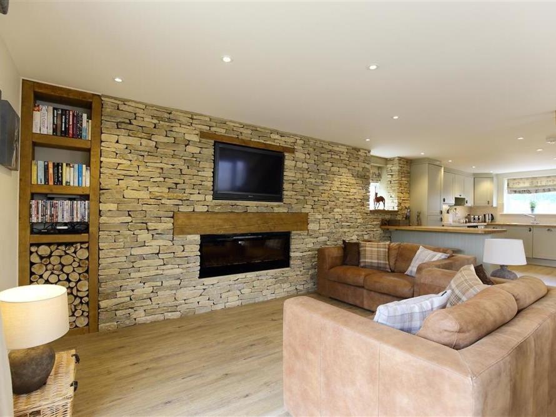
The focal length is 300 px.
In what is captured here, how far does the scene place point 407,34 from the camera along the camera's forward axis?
200cm

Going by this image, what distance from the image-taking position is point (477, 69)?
245 cm

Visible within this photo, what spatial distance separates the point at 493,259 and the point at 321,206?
2544 mm

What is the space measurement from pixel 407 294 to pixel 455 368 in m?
2.73

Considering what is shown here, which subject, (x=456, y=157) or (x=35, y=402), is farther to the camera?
(x=456, y=157)

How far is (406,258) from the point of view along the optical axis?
4.28 m

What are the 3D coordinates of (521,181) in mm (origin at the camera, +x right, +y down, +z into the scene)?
(7223, -797, 8883)

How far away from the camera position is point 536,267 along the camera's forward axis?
7105mm

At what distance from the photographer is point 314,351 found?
63.6 inches

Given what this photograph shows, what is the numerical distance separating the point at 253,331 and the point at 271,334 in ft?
0.69

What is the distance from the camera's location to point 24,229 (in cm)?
282

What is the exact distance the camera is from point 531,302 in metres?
1.73

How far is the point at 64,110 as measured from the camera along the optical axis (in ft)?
10.1

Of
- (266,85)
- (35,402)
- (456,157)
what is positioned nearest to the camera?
(35,402)

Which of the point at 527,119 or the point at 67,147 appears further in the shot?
the point at 527,119

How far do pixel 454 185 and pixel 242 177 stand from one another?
6689 millimetres

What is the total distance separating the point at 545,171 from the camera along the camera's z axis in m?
8.36

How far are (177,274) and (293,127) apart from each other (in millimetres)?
2547

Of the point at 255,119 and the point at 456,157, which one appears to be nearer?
the point at 255,119

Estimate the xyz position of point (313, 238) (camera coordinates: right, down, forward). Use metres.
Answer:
(0.58, 0.50, 4.94)

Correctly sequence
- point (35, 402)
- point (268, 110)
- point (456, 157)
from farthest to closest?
point (456, 157), point (268, 110), point (35, 402)

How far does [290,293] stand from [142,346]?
234cm

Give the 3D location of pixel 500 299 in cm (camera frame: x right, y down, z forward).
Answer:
(112, 46, 152)
